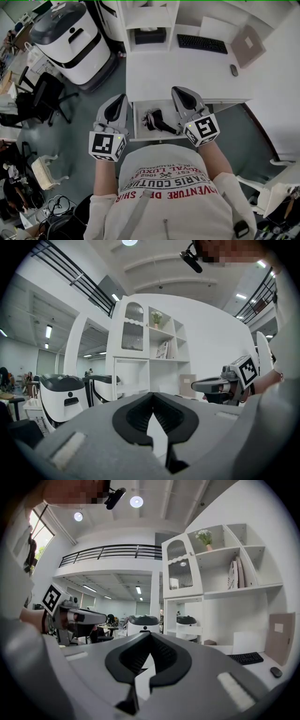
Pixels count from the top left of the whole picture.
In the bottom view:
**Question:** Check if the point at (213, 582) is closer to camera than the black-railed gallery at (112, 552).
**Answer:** yes

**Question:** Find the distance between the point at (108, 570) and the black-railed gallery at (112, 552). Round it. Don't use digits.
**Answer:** thirty-six inches

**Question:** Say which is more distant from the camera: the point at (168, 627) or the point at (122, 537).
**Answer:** the point at (122, 537)

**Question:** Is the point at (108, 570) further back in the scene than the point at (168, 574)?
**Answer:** yes

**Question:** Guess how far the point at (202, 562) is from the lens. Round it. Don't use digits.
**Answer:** twenty inches

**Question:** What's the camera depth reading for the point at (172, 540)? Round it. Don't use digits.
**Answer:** twenty-four inches

